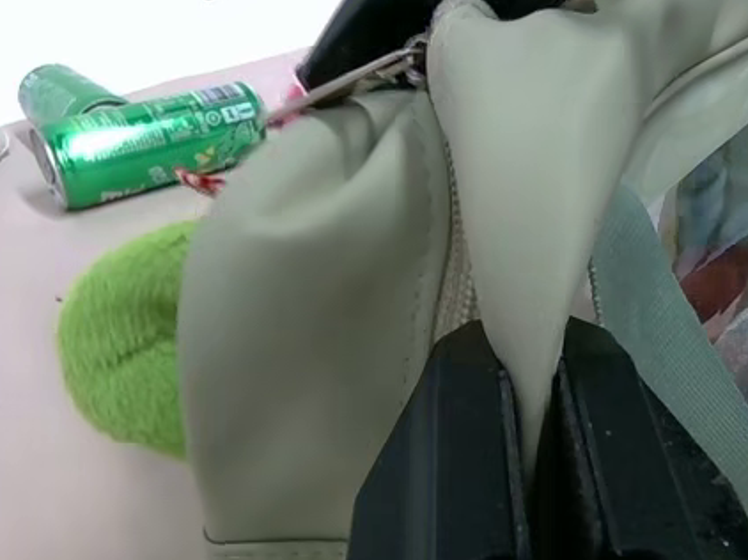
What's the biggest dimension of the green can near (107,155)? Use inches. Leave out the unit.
5.5

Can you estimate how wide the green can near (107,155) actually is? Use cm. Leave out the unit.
5.3

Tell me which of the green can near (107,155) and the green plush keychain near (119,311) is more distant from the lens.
green can

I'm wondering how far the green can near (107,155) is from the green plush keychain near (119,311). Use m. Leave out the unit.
0.349

